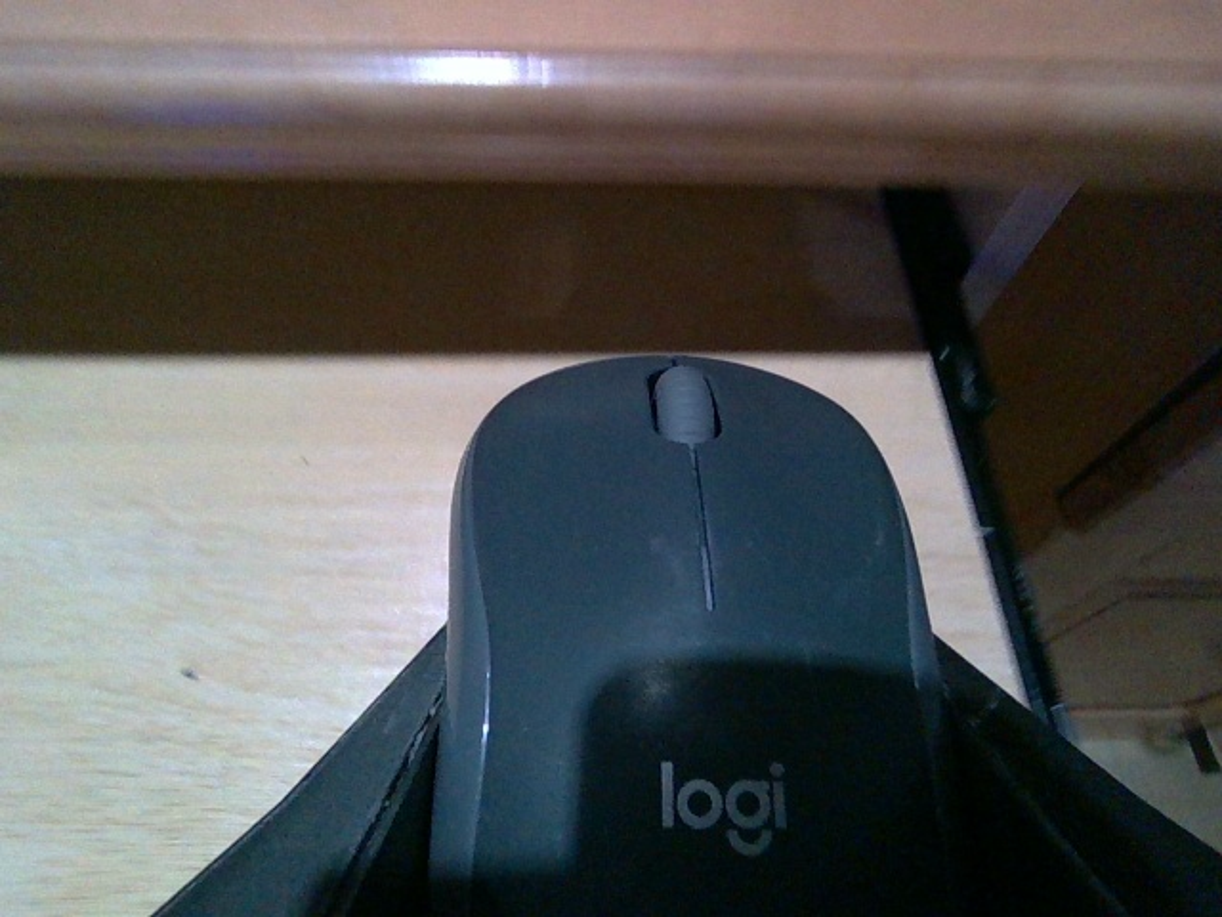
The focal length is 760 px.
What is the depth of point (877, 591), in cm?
8.2
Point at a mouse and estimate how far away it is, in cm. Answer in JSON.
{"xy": [694, 725], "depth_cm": 7.1}
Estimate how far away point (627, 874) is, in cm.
6.6
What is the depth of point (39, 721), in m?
0.139
